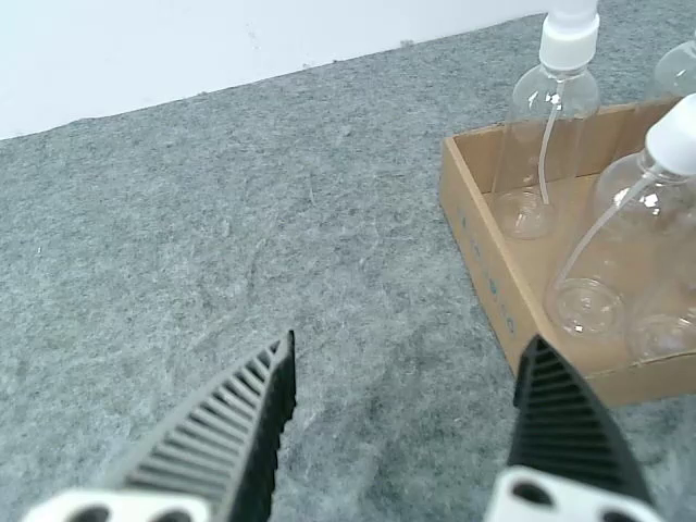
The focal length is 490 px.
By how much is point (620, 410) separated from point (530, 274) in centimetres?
8.7

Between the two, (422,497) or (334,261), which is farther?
(334,261)

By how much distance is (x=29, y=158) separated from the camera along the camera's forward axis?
1.392 feet

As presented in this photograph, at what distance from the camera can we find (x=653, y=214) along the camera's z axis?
0.205 metres

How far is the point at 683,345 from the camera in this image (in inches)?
9.60

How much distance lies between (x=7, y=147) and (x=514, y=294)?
455 millimetres

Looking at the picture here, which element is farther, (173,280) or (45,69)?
(45,69)

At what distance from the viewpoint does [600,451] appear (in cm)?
8.3

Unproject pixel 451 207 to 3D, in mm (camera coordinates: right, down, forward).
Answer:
(63, -35, 297)

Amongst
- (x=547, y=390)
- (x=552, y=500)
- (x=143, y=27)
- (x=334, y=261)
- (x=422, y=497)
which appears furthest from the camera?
(x=143, y=27)

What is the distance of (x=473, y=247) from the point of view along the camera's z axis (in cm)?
26.6

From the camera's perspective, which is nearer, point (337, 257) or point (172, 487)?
point (172, 487)

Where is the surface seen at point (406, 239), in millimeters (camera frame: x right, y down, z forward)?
(38, -16, 311)

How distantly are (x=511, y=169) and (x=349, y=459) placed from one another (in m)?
0.188

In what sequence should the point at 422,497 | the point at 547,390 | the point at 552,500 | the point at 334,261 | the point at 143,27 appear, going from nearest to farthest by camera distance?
the point at 552,500, the point at 547,390, the point at 422,497, the point at 334,261, the point at 143,27

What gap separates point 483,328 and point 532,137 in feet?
0.341

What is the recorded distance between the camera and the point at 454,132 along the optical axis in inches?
15.17

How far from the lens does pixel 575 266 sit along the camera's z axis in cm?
26.3

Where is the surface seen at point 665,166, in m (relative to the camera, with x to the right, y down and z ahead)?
(0.121, -0.037, 0.187)

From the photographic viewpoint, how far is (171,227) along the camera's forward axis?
344mm

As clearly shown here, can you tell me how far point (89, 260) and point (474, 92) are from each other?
1.079ft

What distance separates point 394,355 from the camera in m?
0.257

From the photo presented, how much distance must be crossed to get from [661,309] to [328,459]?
0.188 metres
